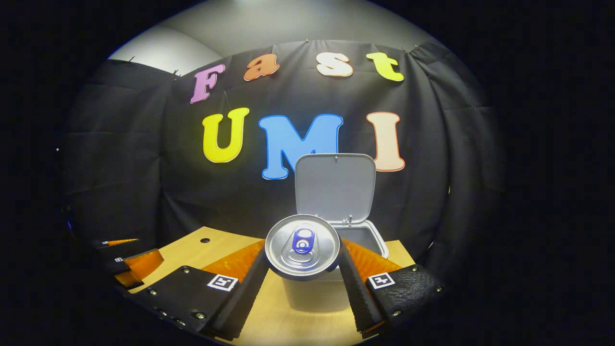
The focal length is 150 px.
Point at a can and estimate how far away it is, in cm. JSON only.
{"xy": [301, 241], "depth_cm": 11.5}
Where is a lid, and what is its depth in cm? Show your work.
Position in the image: (334, 176)
Endpoints: (295, 188), (374, 188)
Size in pixels = 374 − 295 = 79 px
True size ≈ 19.7 cm
Depth = focal length × true size / size in pixels = 150 × 19.7 / 79 = 37.4 cm
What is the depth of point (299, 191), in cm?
37.7
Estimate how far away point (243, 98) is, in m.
0.631
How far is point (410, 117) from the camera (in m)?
0.532
